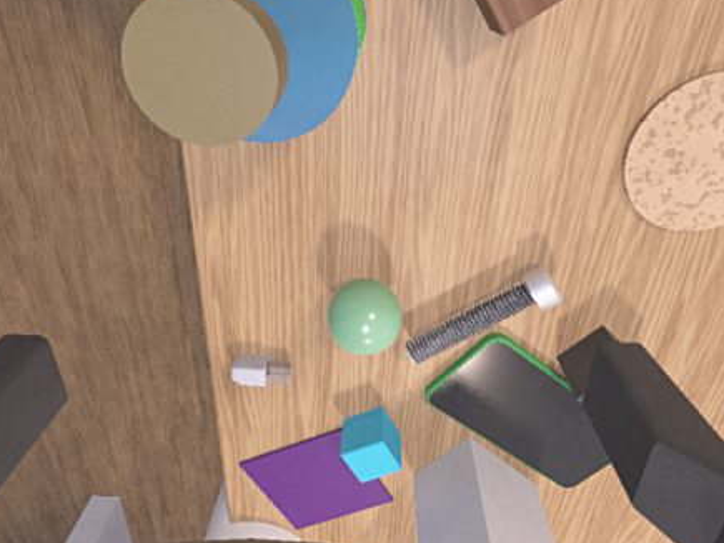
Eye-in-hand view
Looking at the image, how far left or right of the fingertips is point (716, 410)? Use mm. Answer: right by 246 mm
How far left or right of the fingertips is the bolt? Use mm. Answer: right by 73 mm
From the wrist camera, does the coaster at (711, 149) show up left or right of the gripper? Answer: right
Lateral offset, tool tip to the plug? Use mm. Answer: left by 64 mm
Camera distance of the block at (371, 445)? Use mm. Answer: 307 mm
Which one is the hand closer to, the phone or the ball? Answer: the ball
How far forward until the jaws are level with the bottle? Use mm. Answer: 21 mm
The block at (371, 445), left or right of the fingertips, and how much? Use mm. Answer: right by 6 mm
